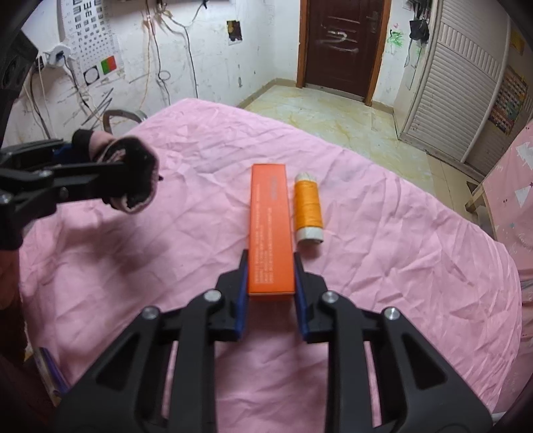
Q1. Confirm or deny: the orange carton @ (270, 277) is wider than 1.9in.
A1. No

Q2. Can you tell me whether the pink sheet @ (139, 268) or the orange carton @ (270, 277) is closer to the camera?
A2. The orange carton is closer to the camera.

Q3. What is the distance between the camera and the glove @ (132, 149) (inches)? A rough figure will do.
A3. 3in from the camera.

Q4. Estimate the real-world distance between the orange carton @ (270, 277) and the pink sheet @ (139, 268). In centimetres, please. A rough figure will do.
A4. That's roughly 10cm.

